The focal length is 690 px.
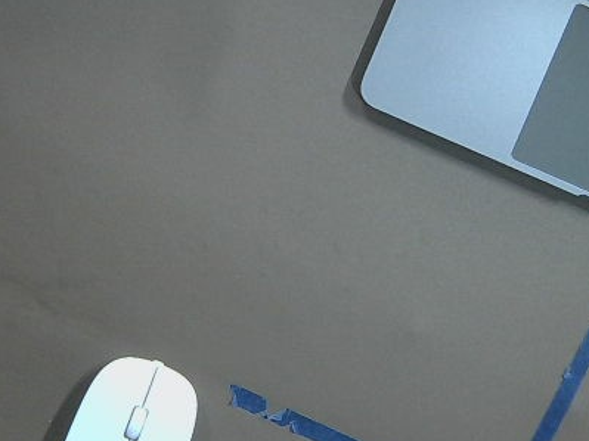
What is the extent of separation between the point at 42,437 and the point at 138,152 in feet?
0.498

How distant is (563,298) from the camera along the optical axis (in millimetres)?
367

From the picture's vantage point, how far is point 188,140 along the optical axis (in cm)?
33.9

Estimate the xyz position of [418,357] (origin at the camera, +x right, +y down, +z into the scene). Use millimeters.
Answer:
(64, 70, 363)

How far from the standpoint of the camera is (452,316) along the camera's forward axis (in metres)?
0.362

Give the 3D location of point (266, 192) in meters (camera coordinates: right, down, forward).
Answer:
(-0.014, -0.014, 0.346)

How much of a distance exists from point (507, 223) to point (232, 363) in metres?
0.158

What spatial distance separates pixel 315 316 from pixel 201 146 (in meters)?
0.104

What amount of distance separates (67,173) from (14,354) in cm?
9.5

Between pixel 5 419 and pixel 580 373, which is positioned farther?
pixel 580 373

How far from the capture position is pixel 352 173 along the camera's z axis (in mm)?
349

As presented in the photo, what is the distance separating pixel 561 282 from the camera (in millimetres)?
366

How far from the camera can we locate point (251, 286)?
350 mm

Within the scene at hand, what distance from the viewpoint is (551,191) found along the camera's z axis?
0.361 metres

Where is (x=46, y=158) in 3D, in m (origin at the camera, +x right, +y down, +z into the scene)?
(-0.123, -0.031, 0.333)

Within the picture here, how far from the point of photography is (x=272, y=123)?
343mm

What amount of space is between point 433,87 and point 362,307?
0.117 m

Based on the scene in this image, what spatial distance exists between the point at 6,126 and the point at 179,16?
0.101 metres

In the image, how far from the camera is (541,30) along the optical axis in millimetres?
351

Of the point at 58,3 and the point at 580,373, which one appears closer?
the point at 58,3

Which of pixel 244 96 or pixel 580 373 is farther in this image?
pixel 580 373
